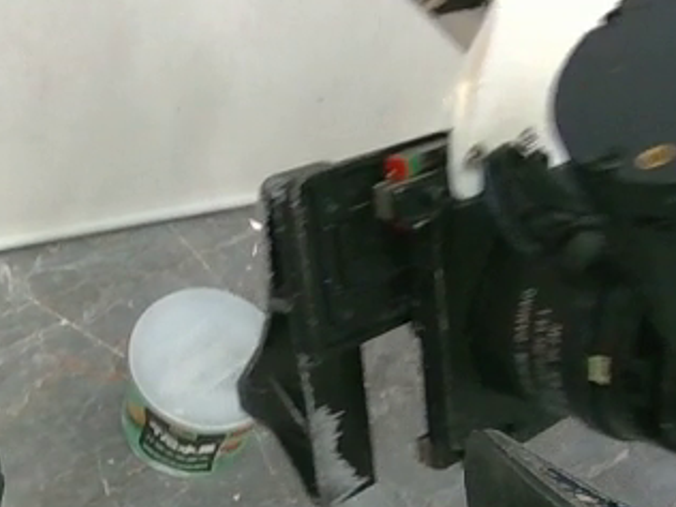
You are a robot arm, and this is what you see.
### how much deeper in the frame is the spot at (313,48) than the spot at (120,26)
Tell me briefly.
6.0 cm farther.

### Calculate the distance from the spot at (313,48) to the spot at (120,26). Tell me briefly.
Best guess: 9.7 cm.

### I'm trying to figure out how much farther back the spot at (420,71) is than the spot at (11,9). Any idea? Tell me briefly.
14.2 cm behind.

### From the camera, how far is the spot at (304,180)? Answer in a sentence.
It's roughly 21.2 cm from the lens.

